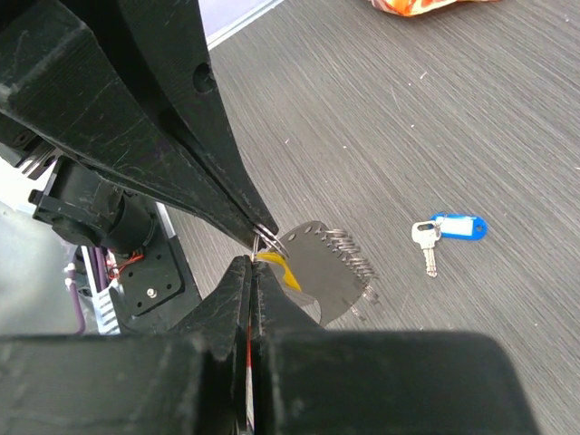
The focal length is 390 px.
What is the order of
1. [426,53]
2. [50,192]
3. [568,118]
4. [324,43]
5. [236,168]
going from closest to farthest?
1. [236,168]
2. [50,192]
3. [568,118]
4. [426,53]
5. [324,43]

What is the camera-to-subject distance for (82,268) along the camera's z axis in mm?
474

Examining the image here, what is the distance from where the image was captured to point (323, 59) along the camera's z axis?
0.500 meters

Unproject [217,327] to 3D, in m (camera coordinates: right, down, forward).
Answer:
(-0.016, 0.024, 0.083)

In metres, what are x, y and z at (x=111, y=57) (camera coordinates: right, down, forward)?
(-0.045, -0.040, 0.096)

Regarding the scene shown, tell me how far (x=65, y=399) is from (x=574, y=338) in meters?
0.378

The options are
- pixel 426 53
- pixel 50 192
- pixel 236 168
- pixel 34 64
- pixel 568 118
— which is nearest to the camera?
pixel 34 64

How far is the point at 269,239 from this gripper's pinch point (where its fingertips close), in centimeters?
2.1

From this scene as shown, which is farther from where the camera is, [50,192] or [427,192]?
[427,192]

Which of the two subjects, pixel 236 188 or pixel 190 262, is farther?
pixel 190 262

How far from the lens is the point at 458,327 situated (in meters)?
0.338

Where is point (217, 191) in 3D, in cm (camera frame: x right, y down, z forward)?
(-2.5, -0.9, 13.6)

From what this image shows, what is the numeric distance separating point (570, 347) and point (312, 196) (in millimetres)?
253

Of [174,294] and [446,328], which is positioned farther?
[174,294]

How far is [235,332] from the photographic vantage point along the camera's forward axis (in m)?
0.080

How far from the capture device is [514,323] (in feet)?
1.078

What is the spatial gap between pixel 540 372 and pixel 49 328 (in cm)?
50.4

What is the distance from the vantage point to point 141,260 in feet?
1.454

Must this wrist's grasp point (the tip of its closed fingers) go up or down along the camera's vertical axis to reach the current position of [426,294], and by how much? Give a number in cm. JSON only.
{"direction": "down", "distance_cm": 4.9}

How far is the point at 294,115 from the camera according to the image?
1.566 feet

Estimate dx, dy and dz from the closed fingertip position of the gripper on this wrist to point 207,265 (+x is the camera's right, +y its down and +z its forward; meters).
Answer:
(-0.077, 0.034, 0.279)

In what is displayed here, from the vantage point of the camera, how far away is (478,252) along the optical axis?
0.358 m

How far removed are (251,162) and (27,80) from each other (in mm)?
402

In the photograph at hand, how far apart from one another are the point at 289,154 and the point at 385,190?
0.119 metres

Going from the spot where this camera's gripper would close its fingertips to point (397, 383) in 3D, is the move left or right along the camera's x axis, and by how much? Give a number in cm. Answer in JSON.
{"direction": "right", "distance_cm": 2.4}

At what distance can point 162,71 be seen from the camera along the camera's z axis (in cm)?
9.9

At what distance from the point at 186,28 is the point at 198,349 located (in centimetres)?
8.7
